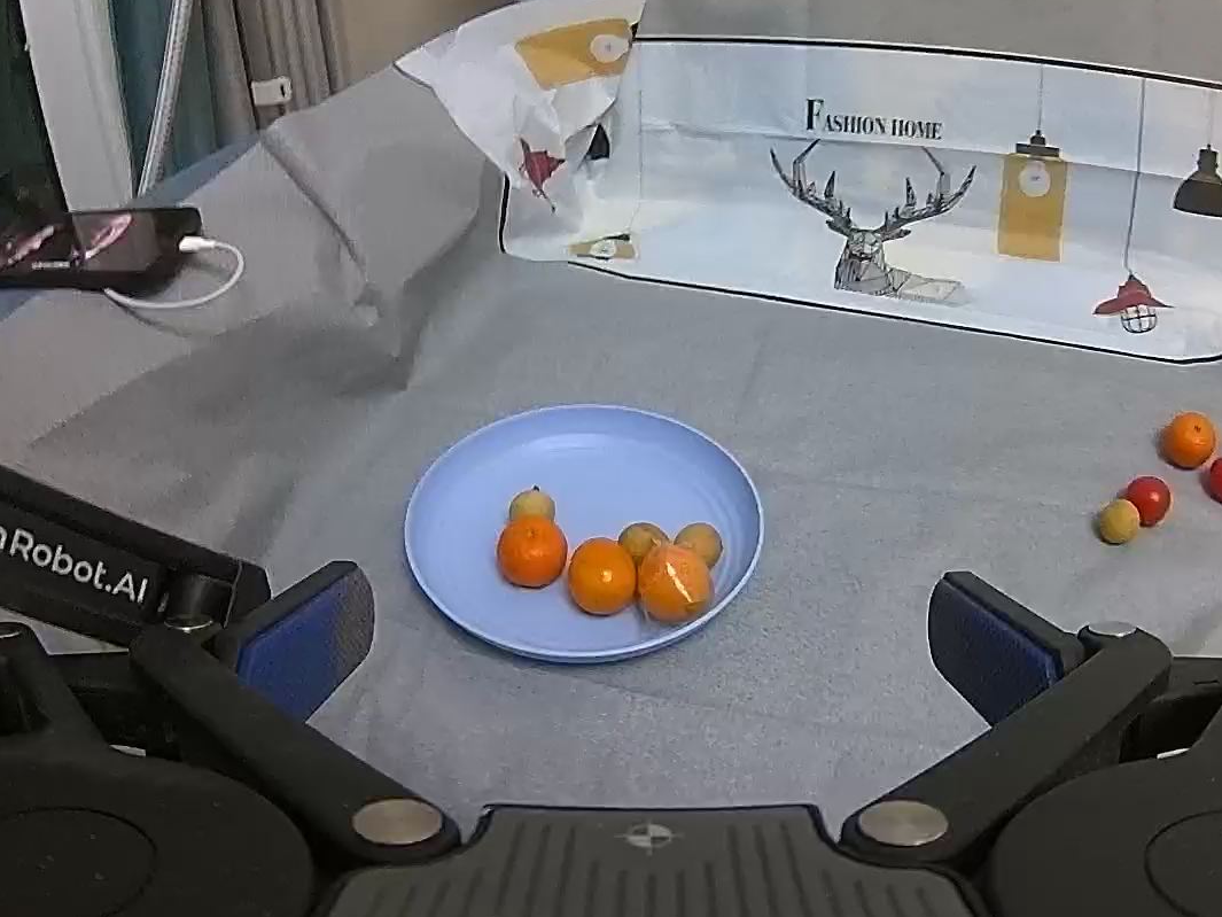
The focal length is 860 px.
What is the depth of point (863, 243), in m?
0.77
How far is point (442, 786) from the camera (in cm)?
35.0
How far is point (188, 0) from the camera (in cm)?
75.8
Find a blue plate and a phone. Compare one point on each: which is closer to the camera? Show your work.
Blue plate: at (586, 447), depth ≈ 53.3 cm
Phone: at (87, 248), depth ≈ 42.4 cm
Comparison: 42.4 < 53.3
Closer to the camera: phone
